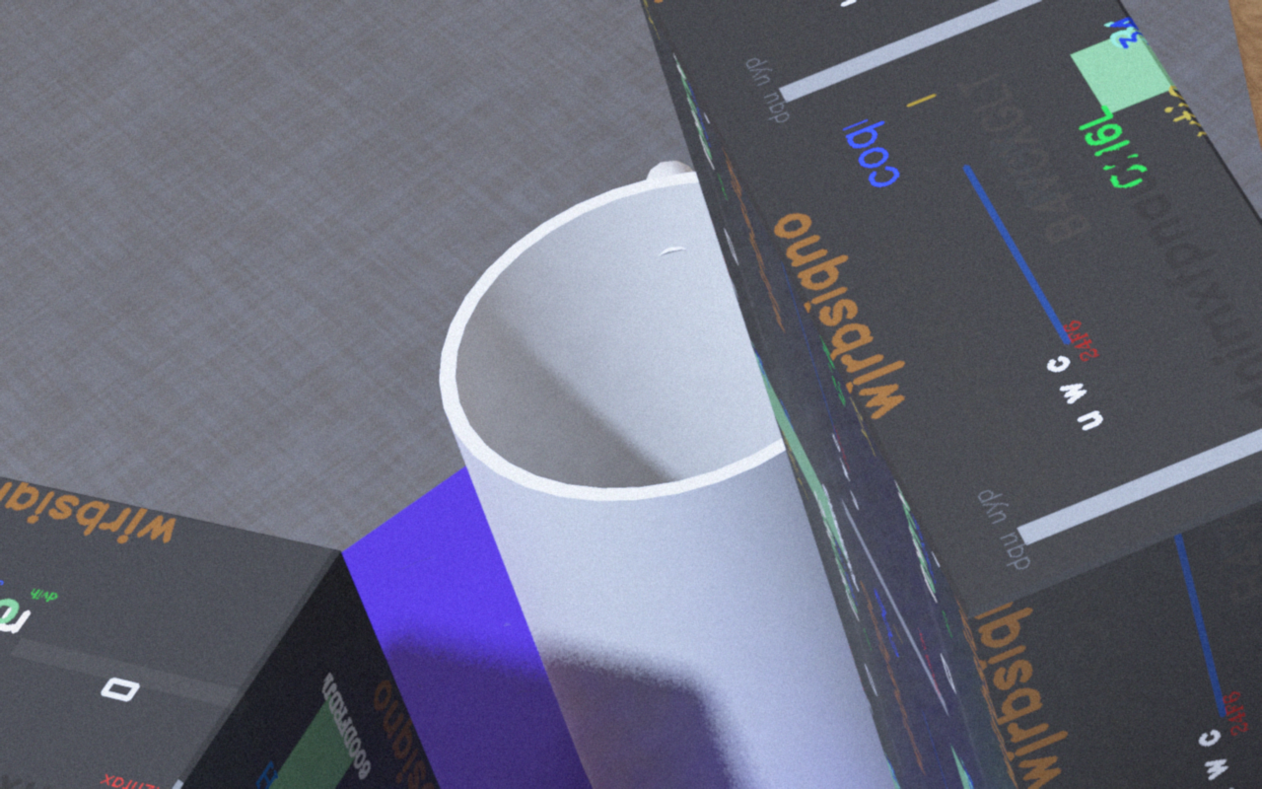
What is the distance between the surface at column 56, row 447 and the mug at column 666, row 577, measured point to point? 121.7 centimeters.
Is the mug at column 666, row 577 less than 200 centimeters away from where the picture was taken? Yes.
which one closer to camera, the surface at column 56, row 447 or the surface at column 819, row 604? The surface at column 819, row 604.
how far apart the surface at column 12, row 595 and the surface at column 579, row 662 14.6 centimeters.
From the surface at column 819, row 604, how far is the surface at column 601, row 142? 124.2 centimeters.
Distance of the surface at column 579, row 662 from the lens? 94.3 centimeters.
